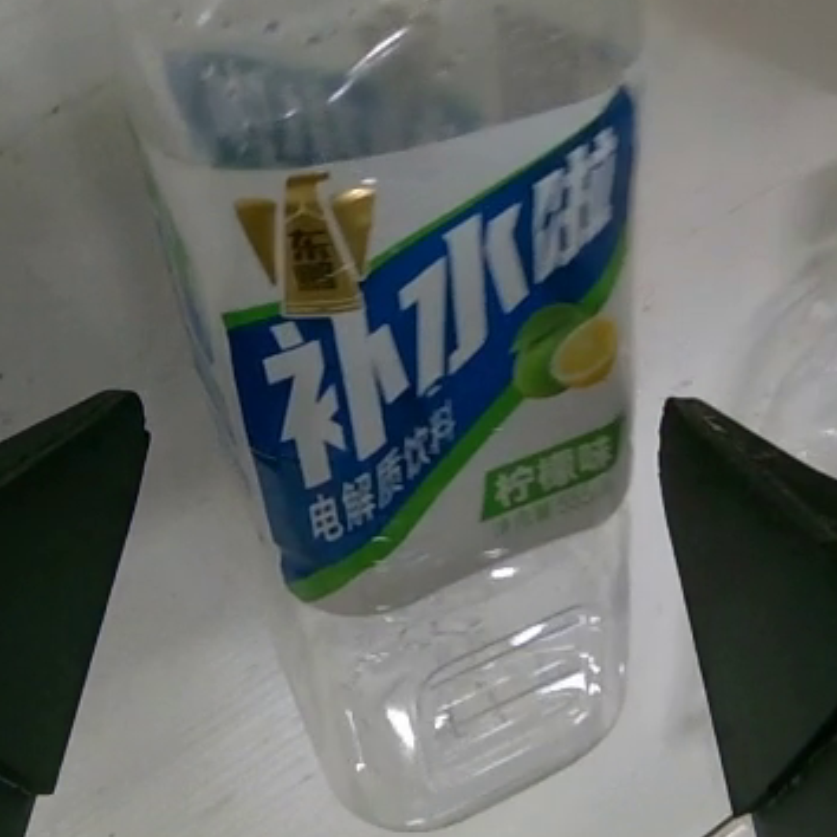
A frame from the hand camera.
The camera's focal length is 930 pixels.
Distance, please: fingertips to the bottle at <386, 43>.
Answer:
2.6 in
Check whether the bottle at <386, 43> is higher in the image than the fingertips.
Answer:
yes
